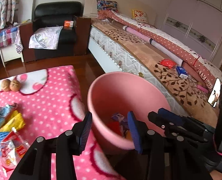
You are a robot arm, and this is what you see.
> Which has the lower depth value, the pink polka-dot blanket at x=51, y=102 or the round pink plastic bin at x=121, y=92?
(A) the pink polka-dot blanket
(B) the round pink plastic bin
(A)
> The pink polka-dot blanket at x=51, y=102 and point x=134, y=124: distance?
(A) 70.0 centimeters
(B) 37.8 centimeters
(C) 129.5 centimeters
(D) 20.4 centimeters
(D)
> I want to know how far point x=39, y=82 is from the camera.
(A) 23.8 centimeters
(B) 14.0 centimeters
(A)
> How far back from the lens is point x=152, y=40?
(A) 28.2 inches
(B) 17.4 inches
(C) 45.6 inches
(A)
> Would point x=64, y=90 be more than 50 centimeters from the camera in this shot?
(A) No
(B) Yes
(A)
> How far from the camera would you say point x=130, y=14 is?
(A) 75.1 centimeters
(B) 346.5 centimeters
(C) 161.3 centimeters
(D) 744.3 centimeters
(C)
